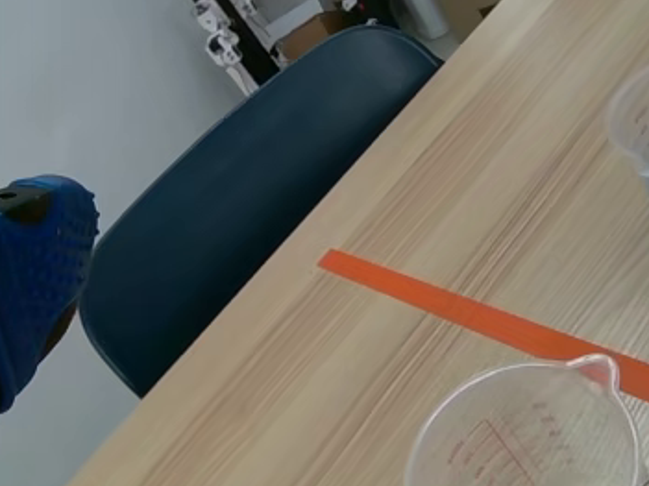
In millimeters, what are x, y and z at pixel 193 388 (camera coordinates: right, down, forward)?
(-103, 114, 572)

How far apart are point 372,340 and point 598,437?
0.20 meters

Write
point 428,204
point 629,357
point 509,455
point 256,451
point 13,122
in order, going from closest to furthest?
point 509,455 → point 629,357 → point 256,451 → point 428,204 → point 13,122

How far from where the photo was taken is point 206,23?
186.2cm

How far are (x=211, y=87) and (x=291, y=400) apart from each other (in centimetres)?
160.3

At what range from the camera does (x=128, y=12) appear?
1.76 m

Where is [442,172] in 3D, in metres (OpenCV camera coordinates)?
(0.095, -0.057, 0.590)

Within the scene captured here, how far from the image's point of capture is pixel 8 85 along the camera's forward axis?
1339 millimetres

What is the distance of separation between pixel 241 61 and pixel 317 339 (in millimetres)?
1554

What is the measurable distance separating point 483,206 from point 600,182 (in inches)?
3.32

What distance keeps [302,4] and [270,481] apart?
2215 mm

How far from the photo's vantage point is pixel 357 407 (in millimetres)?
461

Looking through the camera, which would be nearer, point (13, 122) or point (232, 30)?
point (13, 122)

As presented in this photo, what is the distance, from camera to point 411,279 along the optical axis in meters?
0.52

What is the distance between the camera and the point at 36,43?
56.73 inches

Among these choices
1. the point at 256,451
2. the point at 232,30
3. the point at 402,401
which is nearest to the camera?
the point at 402,401

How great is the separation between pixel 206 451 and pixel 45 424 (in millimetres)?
751

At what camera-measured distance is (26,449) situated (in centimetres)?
110.0

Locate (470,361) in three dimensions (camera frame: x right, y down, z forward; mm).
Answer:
(87, 71, 438)

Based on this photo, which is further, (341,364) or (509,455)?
(341,364)

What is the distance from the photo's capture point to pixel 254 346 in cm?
56.7

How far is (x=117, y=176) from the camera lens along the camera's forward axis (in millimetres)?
1515

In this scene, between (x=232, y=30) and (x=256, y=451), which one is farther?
(x=232, y=30)
